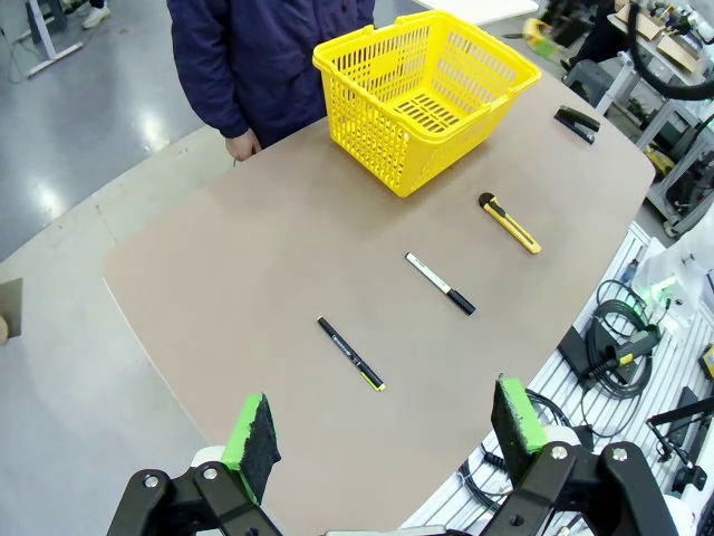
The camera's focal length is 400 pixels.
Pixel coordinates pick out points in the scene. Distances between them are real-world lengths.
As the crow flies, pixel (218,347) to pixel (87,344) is 115.8 centimeters.
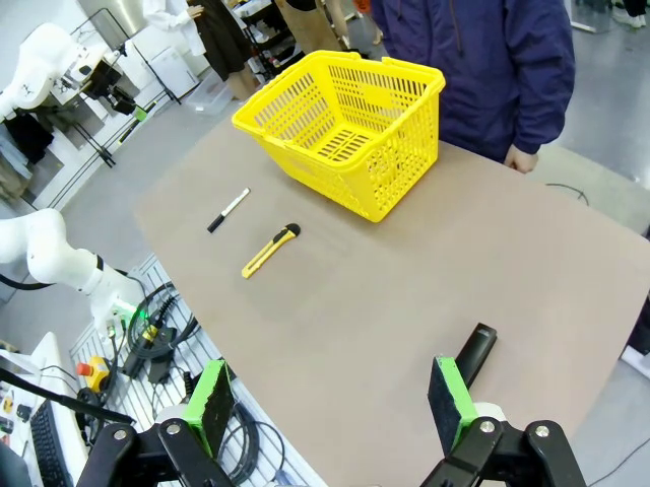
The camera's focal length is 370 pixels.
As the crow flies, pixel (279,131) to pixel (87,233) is 299.8 centimeters.
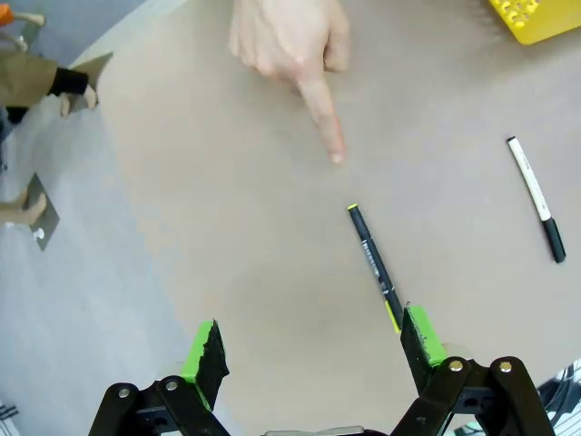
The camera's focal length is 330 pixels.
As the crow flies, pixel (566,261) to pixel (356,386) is 26.4 centimeters.
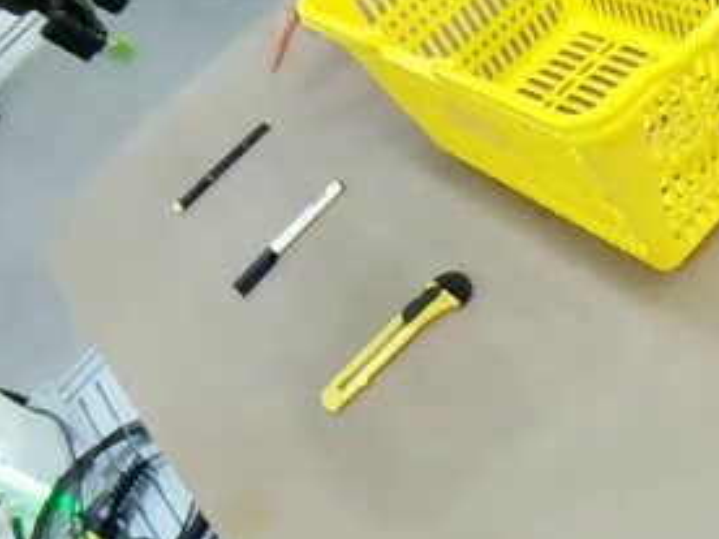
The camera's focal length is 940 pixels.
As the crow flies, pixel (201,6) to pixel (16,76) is 112.9 centimeters.
